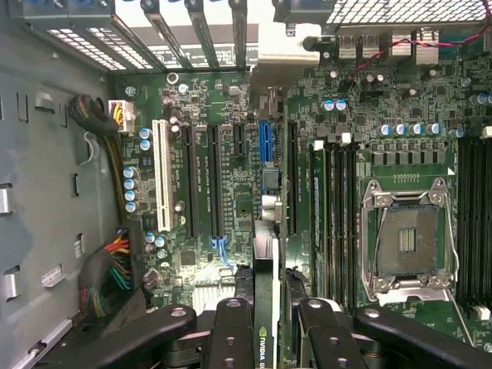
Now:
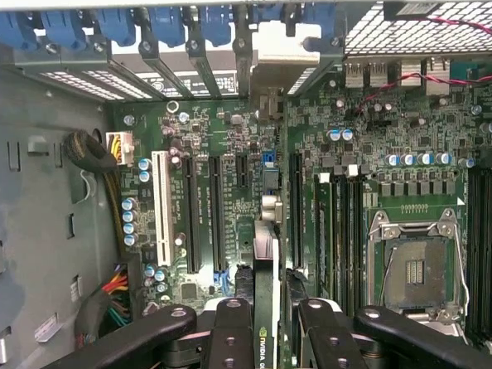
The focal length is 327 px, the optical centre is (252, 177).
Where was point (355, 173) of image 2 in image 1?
[348, 141]
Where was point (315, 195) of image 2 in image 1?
[310, 164]
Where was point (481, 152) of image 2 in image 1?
[470, 123]
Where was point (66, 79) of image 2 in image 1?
[71, 39]
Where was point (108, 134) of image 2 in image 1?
[110, 102]
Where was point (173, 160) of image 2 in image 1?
[173, 129]
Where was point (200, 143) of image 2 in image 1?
[199, 114]
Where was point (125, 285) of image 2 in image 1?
[126, 248]
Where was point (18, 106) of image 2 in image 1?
[26, 61]
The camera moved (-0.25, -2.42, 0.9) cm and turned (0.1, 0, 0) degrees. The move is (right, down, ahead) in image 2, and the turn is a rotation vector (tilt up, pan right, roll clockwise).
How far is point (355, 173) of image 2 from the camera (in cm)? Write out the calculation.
Same point in image 1: (348, 141)
Lens distortion: small
With the camera's turn undone = (348, 141) rotated by (-0.1, 0, 0) degrees = (348, 142)
Disparity in y = 142 - 173 = -31 px
Pixels from centre = 142 - 177 = -35 px
Depth = (focal length * move down - pixels from centre * move ahead) / disparity = (327 * (-2.42) - (-35) * 0.9) / (-31) = (-791.34 - (-31.5)) / (-31) = -759.84 / (-31) = 24.5 cm
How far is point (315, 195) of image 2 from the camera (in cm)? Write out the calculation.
Same point in image 1: (310, 164)
Lens distortion: small
With the camera's turn undone = (310, 164) rotated by (-0.1, 0, 0) degrees = (310, 165)
Disparity in y = 165 - 195 = -30 px
Pixels from centre = 165 - 177 = -12 px
Depth = (focal length * move down - pixels from centre * move ahead) / disparity = (327 * (-2.42) - (-12) * 0.9) / (-30) = (-791.34 - (-10.8)) / (-30) = -780.54 / (-30) = 26.0 cm
